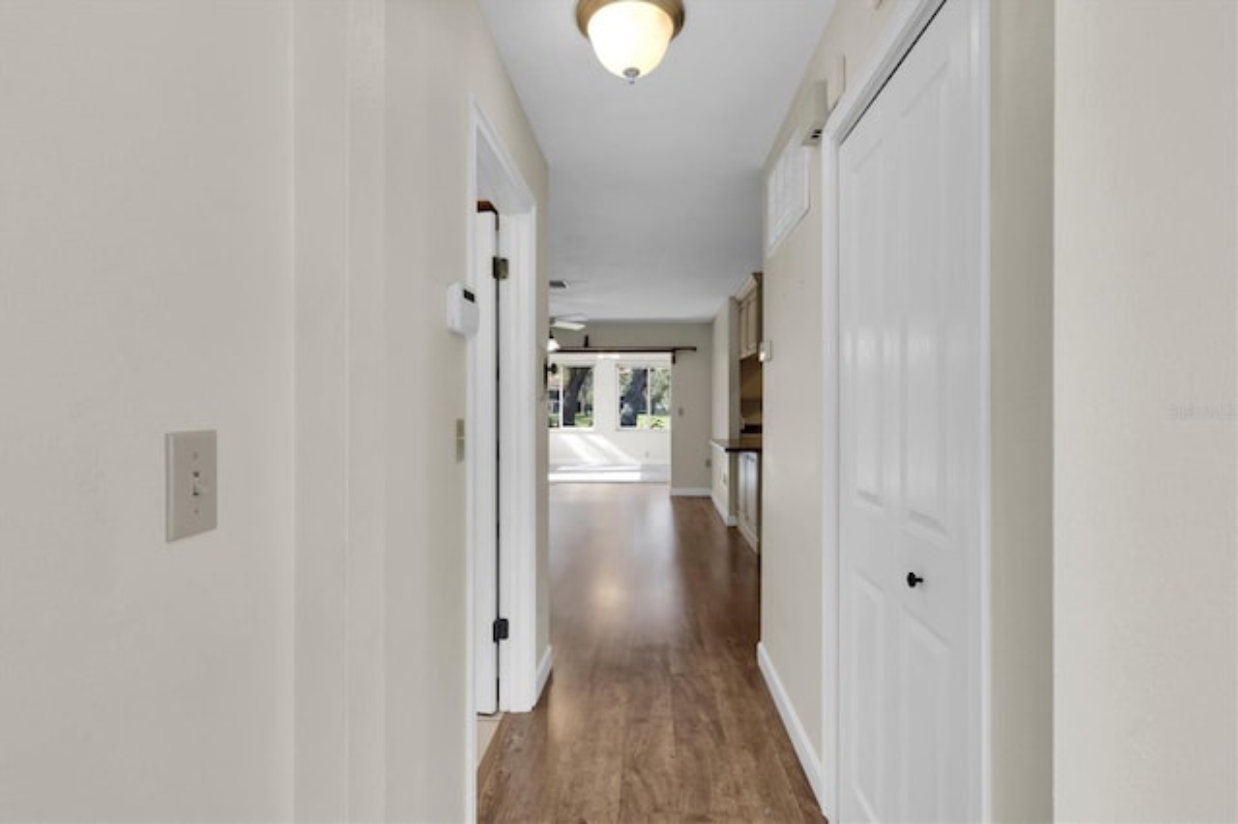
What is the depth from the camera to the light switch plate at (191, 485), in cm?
74.6
